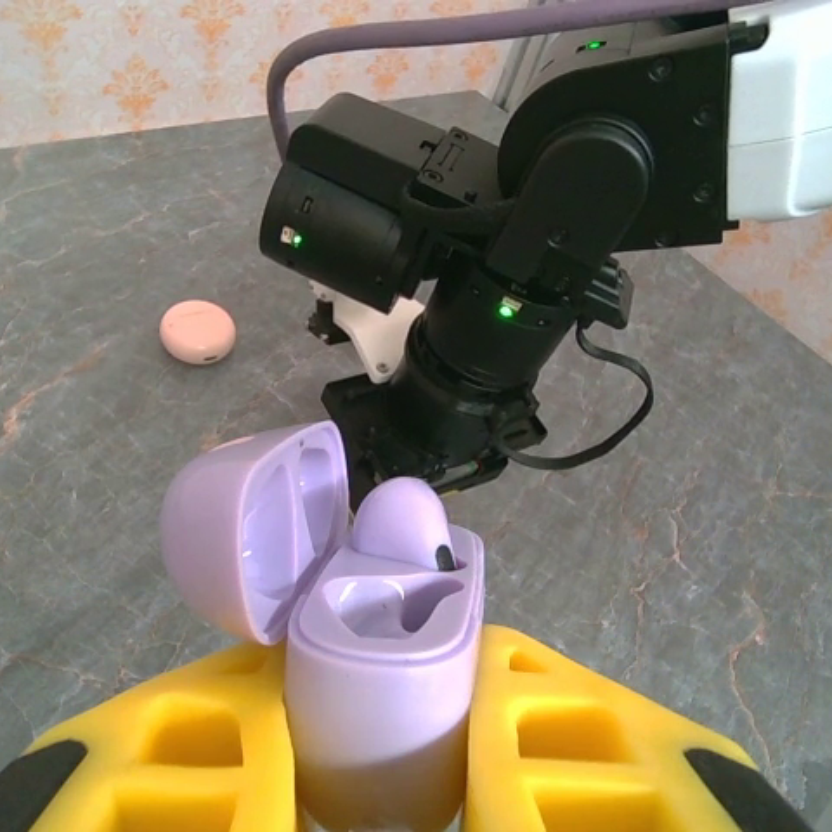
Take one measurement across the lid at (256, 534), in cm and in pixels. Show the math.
Physical size ≈ 2.3 cm
Edges: (246, 439), (269, 644)
Apparent size = √((269 - 246)² + (644 - 439)²) = 206 px
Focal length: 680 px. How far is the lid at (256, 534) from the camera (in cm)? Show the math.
Distance from the camera = focal length · physical size / apparent size = 680 · 2.3 / 206 = 7.6 cm
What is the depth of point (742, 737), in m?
0.376
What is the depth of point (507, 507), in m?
0.440
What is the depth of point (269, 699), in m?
0.070
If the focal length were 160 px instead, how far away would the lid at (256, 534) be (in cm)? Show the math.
Distance from the camera = focal length · physical size / apparent size = 160 · 2.3 / 206 = 1.8 cm
